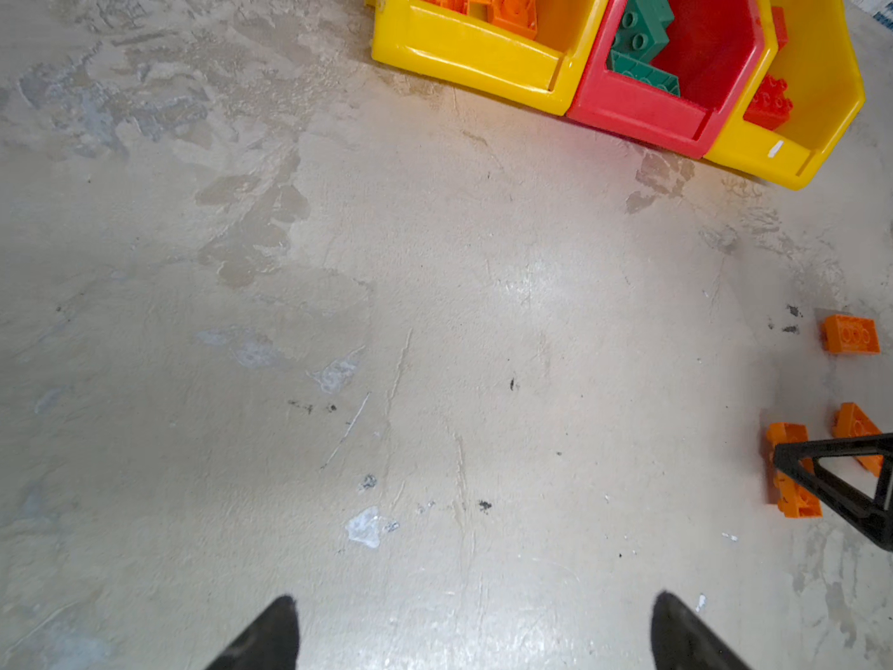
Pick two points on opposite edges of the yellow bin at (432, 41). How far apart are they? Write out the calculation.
Physical span ≈ 12.1 cm
Opposite edges: (373, 57), (587, 57)
Span in pixels = 587 - 373 = 214 px
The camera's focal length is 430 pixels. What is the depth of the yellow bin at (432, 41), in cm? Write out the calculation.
Distance = focal length × physical span / span in pixels = 430 × 12.1 / 214 = 24.3 cm
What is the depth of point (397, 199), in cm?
24.0
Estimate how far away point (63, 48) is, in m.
0.187
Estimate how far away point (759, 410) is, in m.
0.336
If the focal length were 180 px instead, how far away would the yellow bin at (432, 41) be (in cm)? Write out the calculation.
Distance = focal length × physical span / span in pixels = 180 × 12.1 / 214 = 10.2 cm
